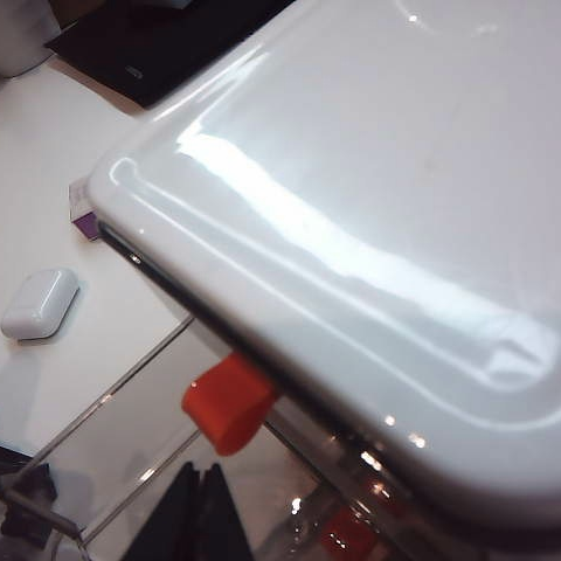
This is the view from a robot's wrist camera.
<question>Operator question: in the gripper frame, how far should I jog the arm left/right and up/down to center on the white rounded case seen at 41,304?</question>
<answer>Left by 0.139 m, down by 0.121 m</answer>
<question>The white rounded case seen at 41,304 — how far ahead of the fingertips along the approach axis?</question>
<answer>0.232 m</answer>
